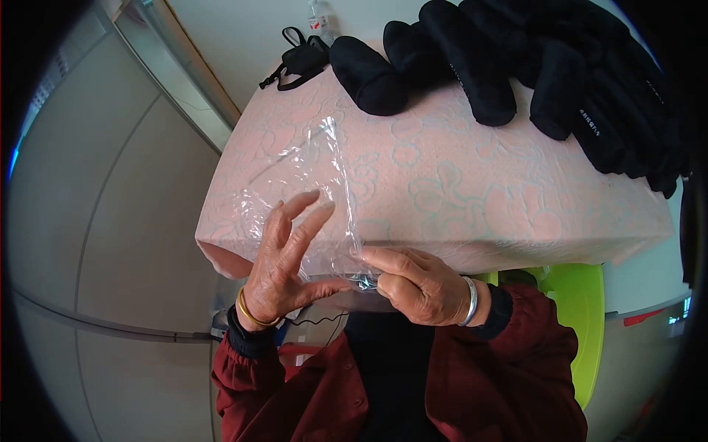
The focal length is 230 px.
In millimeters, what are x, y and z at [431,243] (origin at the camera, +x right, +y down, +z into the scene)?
(127, 20, 348)

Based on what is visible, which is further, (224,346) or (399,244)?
(399,244)

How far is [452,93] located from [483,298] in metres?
0.495

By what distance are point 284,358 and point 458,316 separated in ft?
3.404

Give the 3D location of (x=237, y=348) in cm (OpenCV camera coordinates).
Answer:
(-14.9, 15.2, 23.6)

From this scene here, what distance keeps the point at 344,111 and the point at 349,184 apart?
0.698ft

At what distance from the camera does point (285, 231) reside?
0.726 feet

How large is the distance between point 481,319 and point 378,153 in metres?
0.337

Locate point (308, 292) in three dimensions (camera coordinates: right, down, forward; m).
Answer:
(-0.048, 0.067, 0.239)

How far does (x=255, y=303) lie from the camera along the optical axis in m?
0.225

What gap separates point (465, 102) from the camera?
43.5 centimetres

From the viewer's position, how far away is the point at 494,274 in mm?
560

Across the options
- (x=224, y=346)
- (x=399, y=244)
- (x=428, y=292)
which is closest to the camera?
(x=428, y=292)

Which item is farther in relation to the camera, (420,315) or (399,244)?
(399,244)

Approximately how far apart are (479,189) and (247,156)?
507mm

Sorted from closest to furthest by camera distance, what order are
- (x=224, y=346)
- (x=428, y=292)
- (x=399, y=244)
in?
(x=428, y=292) → (x=224, y=346) → (x=399, y=244)

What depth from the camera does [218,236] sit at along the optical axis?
414 millimetres

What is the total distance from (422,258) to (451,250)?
0.613 feet

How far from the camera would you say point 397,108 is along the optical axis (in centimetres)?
43.3

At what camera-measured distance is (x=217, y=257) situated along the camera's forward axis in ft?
1.612

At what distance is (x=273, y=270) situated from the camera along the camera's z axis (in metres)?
0.212

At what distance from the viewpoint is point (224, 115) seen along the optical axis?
99.2 centimetres
